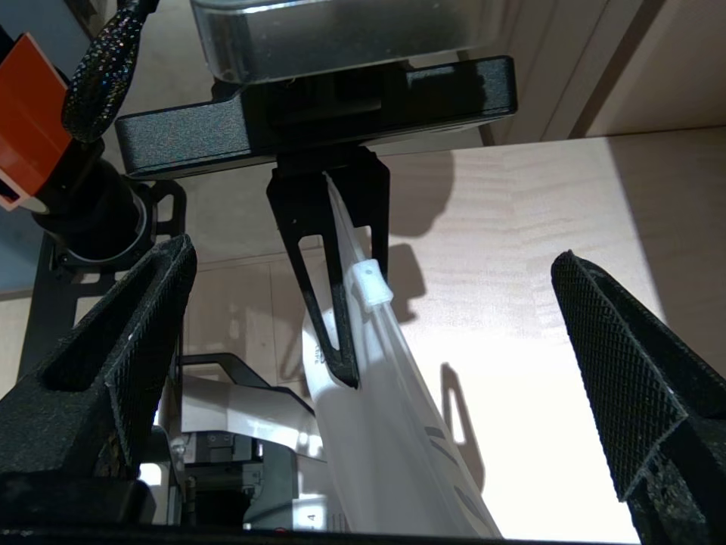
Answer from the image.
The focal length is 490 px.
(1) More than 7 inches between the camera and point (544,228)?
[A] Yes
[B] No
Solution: [A]
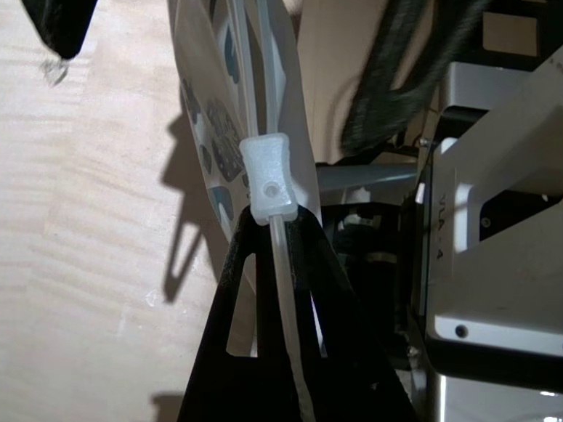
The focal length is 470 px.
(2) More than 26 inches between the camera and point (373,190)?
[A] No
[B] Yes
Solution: [B]
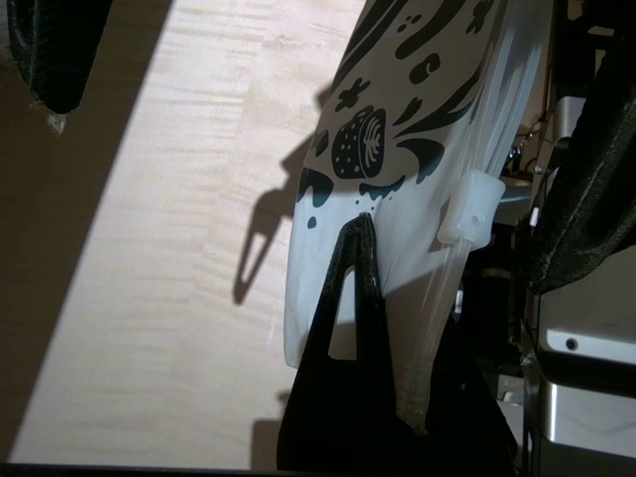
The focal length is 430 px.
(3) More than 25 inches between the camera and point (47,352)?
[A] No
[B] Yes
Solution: [A]
